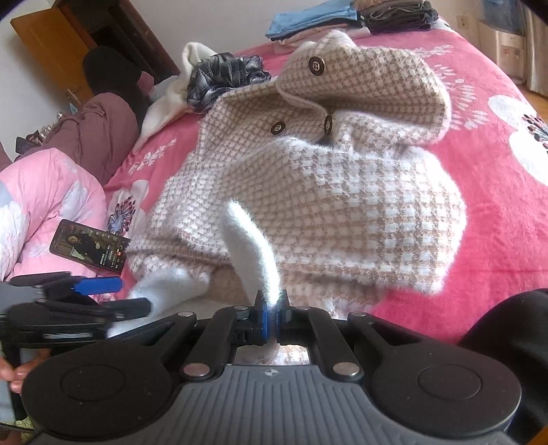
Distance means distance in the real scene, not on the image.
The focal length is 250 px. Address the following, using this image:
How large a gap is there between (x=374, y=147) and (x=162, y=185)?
1.300 ft

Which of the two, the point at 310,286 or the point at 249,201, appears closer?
the point at 310,286

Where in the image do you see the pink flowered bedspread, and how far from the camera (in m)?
(486, 178), 0.204 m

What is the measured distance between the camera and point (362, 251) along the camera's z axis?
0.195 m

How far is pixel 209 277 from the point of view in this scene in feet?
0.947

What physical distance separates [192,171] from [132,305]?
252 millimetres

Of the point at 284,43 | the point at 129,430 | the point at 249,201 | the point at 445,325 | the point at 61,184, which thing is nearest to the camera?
the point at 129,430

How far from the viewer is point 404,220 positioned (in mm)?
174

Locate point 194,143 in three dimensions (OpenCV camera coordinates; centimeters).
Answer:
(-16.6, -20.7, 50.4)

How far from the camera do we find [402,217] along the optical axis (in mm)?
175

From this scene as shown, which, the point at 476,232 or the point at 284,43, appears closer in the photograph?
the point at 476,232

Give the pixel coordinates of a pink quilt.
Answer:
(45,191)

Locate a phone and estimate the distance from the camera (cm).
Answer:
(91,251), 40.6 cm

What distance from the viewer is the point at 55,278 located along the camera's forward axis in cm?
23.0

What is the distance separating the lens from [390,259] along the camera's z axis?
180mm

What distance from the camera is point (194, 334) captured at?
0.085 metres

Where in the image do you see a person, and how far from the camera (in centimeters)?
[102,119], 57.3 centimeters

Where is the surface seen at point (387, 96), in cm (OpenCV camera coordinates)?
(13.8, -17.6, 25.6)

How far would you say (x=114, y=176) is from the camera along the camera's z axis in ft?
2.114

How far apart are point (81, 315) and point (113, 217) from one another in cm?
40.0

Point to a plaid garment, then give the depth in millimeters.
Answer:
(225, 77), 501 millimeters

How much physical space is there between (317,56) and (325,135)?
112mm
